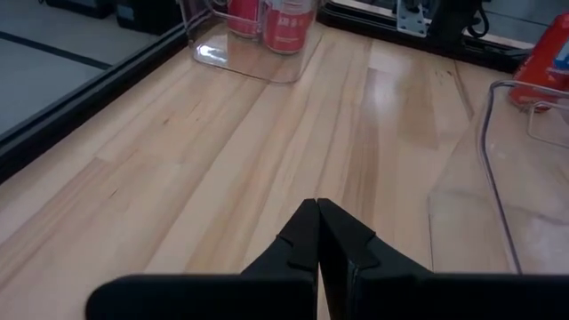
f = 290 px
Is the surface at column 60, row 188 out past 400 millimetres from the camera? No.
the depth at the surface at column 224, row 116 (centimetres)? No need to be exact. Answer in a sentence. The camera sees the surface at column 224, row 116 at a depth of 31 centimetres.
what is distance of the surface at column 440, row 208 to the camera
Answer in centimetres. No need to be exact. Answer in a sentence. The surface at column 440, row 208 has a depth from the camera of 26 centimetres.
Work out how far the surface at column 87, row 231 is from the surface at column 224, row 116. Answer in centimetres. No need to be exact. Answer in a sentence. Taking depth into account, the surface at column 87, row 231 and the surface at column 224, row 116 are 16 centimetres apart.
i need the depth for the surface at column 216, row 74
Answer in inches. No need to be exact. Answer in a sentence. The camera sees the surface at column 216, row 74 at a depth of 14 inches.
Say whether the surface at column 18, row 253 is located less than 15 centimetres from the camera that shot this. No.
